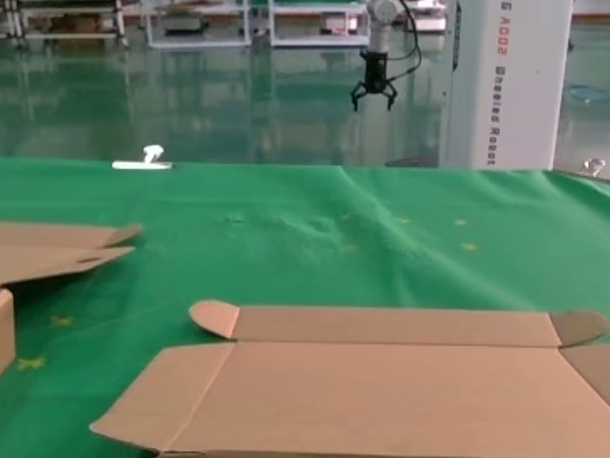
Depth estimate for the spot at (x=550, y=141), please. I need it in cm.
166.2

how far the spot at (x=353, y=226) from the spot at (x=104, y=179)
I need it in cm.
31.5

Looking at this photo, what's the depth of the spot at (x=353, y=226)? I need it in cm.
64.8

In this picture, how far from the camera is the spot at (x=104, y=179)? I need it in cm.
77.6

Can you tell how far the spot at (x=254, y=360) is from the camera? I need it in cm.
41.9

Give me the range from the camera to the spot at (x=336, y=386). I need it in cm.
37.9

Please report the distance between the lens and the spot at (x=296, y=96). I need it in cm.
436.8

Can you tell how far the spot at (x=244, y=360) is from the camera? I need it in cm.
42.0

